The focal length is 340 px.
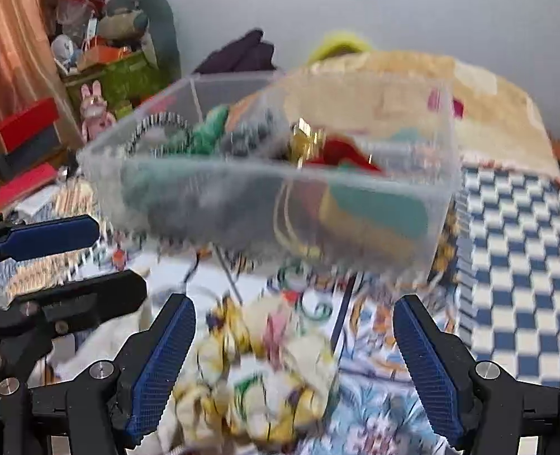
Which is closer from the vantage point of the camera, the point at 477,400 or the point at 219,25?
the point at 477,400

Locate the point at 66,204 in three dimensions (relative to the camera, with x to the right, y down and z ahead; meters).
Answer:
(-0.238, -0.024, 0.331)

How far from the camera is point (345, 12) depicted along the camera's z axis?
131.5 centimetres

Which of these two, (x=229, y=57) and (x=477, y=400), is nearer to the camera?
(x=477, y=400)

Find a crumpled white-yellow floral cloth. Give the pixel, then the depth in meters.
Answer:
[262, 382], 0.143 meters

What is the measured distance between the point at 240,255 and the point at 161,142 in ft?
0.36

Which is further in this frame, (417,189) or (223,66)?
(223,66)

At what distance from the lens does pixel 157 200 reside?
0.23 meters

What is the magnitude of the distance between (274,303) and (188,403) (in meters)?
0.07

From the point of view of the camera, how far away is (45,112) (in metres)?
0.97

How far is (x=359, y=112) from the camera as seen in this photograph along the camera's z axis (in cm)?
29.0

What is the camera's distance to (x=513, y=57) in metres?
1.15

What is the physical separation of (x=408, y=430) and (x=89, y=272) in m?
0.24

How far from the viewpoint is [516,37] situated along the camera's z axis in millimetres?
1082

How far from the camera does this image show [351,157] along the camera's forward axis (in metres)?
0.24

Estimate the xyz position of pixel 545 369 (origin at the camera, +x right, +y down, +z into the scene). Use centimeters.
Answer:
(14.1, 7.8, 13.3)

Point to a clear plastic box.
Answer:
(279, 203)

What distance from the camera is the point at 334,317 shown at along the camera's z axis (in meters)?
0.19

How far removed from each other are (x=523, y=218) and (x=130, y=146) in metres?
0.32
